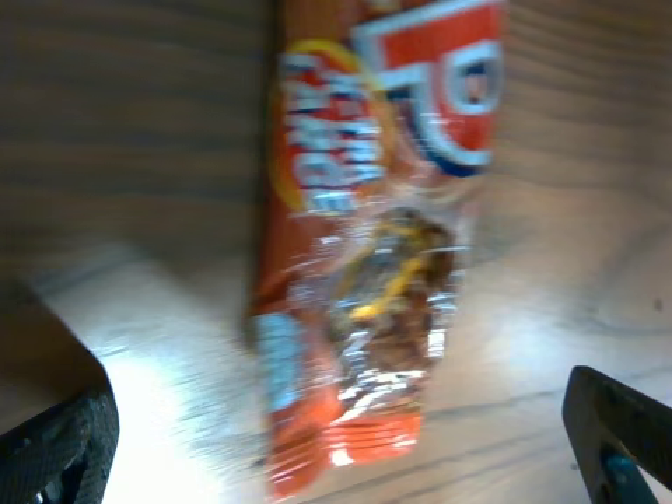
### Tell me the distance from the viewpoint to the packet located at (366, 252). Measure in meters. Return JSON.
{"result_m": 0.097}

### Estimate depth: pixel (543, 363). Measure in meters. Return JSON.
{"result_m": 0.165}

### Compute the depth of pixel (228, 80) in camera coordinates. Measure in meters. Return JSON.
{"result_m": 0.089}

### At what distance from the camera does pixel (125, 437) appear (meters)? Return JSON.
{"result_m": 0.099}

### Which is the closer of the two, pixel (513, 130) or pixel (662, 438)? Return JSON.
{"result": "pixel (662, 438)"}

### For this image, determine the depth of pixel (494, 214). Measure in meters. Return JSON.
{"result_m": 0.132}

